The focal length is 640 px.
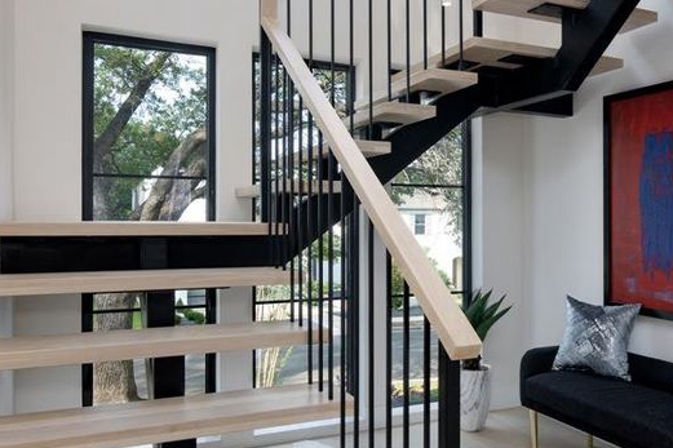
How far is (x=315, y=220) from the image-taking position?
2977 mm

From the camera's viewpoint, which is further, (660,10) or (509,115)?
(509,115)

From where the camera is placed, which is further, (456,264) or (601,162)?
(456,264)

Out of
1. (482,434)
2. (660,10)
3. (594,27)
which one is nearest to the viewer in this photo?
(594,27)

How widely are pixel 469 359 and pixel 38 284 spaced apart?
1.56m

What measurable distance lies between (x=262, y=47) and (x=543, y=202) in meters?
2.43

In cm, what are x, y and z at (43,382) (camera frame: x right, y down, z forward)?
(-150, 82, 353)

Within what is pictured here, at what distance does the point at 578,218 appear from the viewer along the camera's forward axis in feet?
13.3

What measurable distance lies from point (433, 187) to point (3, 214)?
2.59 m

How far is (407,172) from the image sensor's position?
4423mm

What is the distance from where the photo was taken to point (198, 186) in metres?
3.84

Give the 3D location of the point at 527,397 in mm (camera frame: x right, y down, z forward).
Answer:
(1075, 970, 3511)

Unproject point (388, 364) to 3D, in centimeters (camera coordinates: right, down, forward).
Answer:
(14, 36, 164)

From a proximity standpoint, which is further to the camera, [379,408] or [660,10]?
[379,408]

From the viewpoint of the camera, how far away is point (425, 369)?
6.46 feet

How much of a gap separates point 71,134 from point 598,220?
10.0 feet

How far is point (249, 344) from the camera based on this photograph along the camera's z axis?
212cm

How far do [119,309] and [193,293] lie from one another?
1.30 feet

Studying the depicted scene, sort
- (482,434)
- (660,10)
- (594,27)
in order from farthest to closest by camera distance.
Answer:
(482,434)
(660,10)
(594,27)

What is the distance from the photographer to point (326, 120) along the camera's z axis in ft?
6.32

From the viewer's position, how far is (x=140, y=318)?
12.3 ft

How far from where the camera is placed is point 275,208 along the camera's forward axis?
2.74 m

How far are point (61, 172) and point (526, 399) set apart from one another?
2.78 meters
